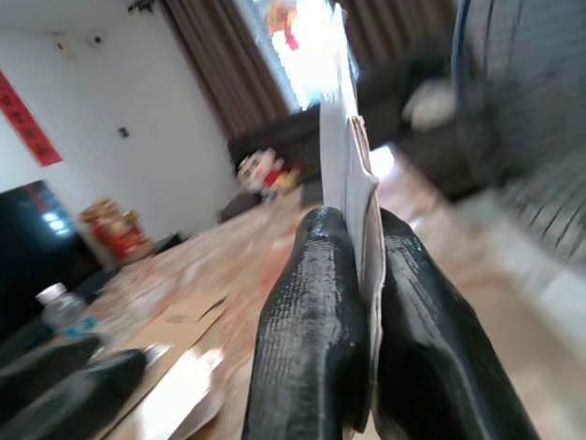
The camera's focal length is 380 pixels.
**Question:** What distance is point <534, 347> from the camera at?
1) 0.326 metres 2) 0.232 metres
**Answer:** 2

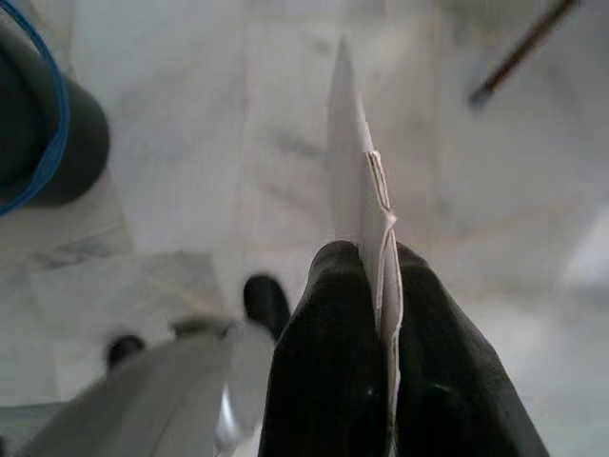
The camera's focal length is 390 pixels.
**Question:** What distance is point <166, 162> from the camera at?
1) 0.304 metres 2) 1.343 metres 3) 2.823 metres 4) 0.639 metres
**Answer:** 4

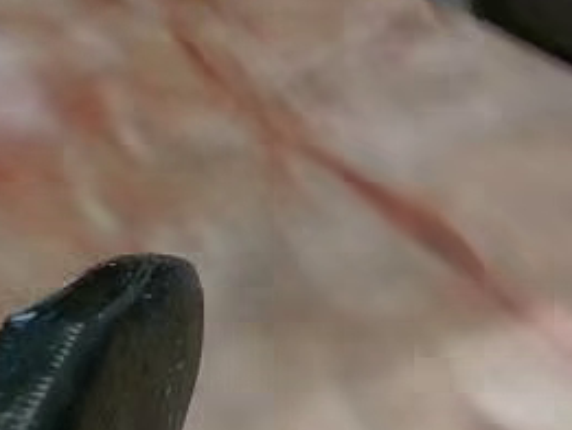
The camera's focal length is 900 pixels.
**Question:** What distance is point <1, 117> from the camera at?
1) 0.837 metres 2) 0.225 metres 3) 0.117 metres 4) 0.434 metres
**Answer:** 4

